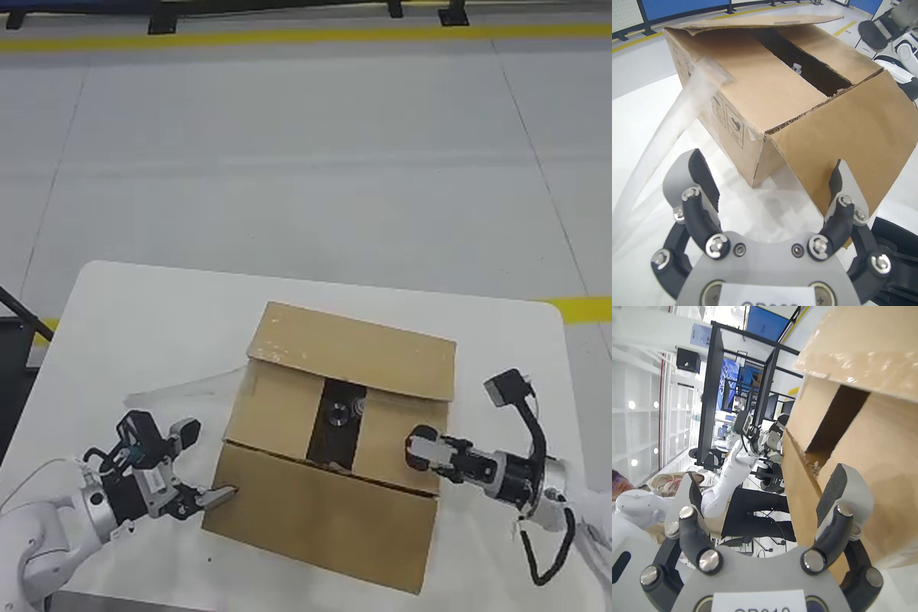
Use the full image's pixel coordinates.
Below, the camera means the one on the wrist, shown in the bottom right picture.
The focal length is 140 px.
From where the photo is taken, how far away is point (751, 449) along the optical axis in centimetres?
48.0

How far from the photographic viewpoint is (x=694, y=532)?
0.069 metres

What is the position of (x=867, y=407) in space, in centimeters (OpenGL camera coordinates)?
(10.4, 5.2, -13.8)

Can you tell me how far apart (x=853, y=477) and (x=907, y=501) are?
54mm

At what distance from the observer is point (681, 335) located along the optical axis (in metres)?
2.659

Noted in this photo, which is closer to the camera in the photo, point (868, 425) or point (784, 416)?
point (868, 425)

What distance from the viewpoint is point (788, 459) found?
0.314 metres

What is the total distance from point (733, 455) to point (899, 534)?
19.49 inches

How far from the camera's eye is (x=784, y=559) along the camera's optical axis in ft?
0.198

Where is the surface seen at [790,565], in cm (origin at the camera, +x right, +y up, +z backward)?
(1.1, -4.7, -5.9)

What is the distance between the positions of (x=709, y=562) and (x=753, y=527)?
3.097 ft

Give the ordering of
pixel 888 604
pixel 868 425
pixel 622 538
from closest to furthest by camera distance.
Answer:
1. pixel 868 425
2. pixel 888 604
3. pixel 622 538

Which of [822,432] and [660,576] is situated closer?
[660,576]

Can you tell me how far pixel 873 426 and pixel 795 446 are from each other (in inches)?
6.65

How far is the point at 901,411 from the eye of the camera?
0.346 feet

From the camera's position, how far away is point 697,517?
78 millimetres

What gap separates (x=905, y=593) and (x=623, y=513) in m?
0.684

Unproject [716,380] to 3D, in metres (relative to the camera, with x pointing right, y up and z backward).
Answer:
(-0.323, 0.501, -0.896)

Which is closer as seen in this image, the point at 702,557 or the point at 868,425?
the point at 702,557

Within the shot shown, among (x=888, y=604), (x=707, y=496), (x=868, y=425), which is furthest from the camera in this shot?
(x=707, y=496)

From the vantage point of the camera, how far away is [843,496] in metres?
0.075

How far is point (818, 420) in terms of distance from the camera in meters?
0.233

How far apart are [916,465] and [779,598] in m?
0.118
